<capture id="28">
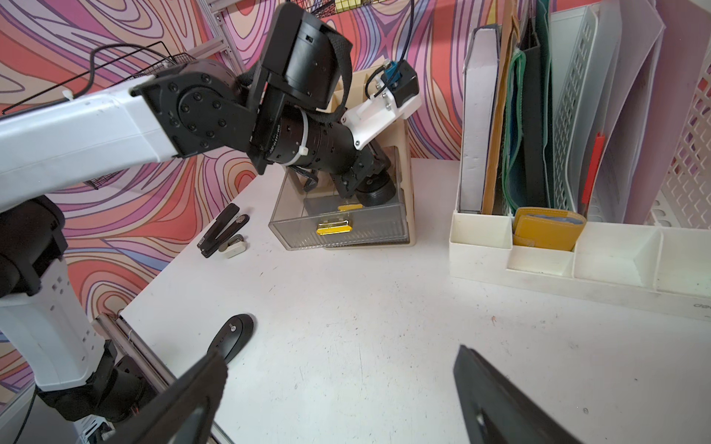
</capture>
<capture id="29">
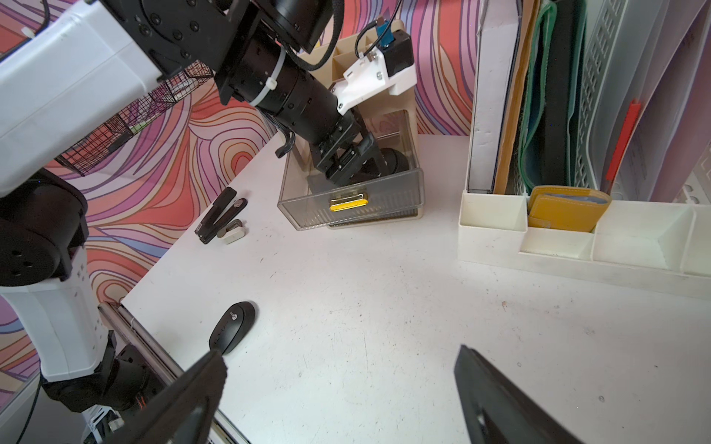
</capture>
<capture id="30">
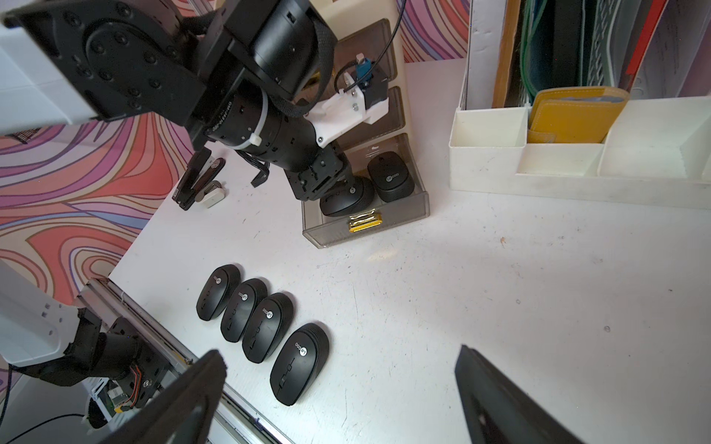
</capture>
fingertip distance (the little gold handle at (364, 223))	29.3 cm
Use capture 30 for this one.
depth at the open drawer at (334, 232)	39.3 cm
